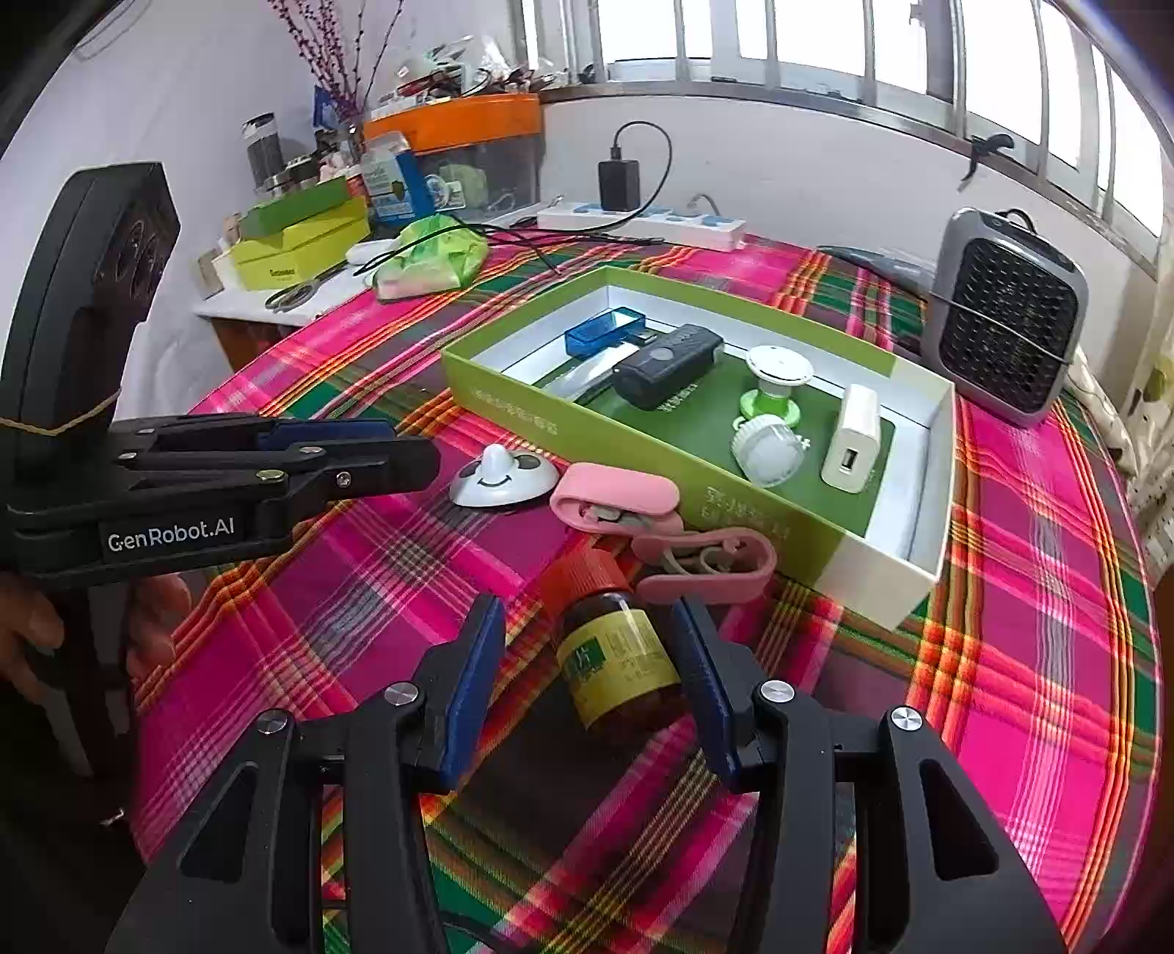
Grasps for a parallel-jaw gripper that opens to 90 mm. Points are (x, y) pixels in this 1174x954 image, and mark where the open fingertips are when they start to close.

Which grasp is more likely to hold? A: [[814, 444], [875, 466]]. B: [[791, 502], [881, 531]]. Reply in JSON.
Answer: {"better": "A", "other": "misses"}

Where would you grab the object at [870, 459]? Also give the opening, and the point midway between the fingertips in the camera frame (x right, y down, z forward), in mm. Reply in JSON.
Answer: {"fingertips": [[805, 439], [883, 466]], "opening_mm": 42, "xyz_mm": [123, -19, 187]}

